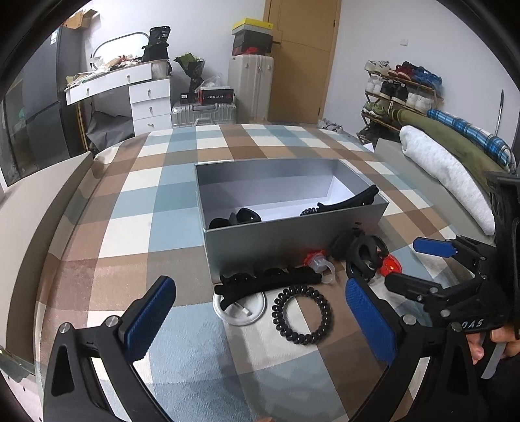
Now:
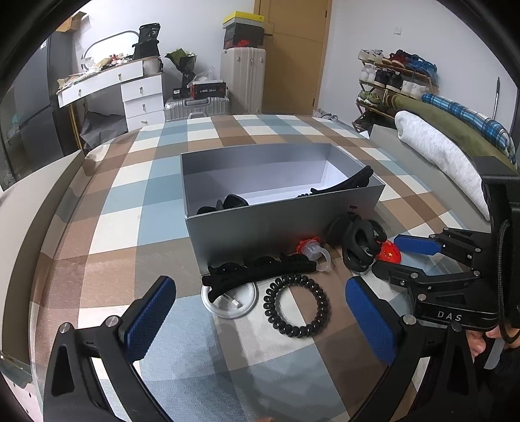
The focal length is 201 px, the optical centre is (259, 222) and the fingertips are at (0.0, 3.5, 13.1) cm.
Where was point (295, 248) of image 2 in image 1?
[302, 261]
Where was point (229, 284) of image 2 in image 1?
[239, 293]
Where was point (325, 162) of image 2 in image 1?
[332, 177]
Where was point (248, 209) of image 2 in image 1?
[261, 225]
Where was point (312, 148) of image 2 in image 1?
[320, 163]
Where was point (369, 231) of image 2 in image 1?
[372, 246]
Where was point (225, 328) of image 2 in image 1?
[235, 335]
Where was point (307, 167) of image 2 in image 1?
[314, 181]
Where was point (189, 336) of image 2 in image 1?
[200, 342]
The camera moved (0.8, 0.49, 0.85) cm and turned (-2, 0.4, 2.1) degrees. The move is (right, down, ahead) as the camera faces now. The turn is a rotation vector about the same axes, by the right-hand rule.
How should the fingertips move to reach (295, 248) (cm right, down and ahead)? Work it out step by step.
Same point in image 1: (302, 261)
Lens distortion: small
Without the rotation = (302, 261) rotated by (2, -0.4, -2.1) degrees = (302, 252)
Shift in x = 302 - 295 = 7 px, too small to triangulate
Depth ~ 17.7 cm
Right of the camera = (x - centre x) * depth / focal length = (295 - 259) * 17.7 / 201 = 3.2 cm
Down from the camera = (y - centre y) * depth / focal length = (248 - 222) * 17.7 / 201 = 2.3 cm
From the fingertips = (right, down, depth) - fingertips = (3.2, 2.3, 17.7) - (0.0, 3.5, 13.1) = (3.2, -1.2, 4.6) cm
Between the fingers? no
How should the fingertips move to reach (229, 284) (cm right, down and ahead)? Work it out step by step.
Same point in image 1: (239, 293)
Lens distortion: too large to triangulate
Depth ~ 14.1 cm
Right of the camera ~ -2.3 cm
Down from the camera ~ 4.5 cm
From the fingertips = (right, down, depth) - fingertips = (-2.3, 4.5, 14.1) - (0.0, 3.5, 13.1) = (-2.3, 1.0, 1.0) cm
Between the fingers? maybe
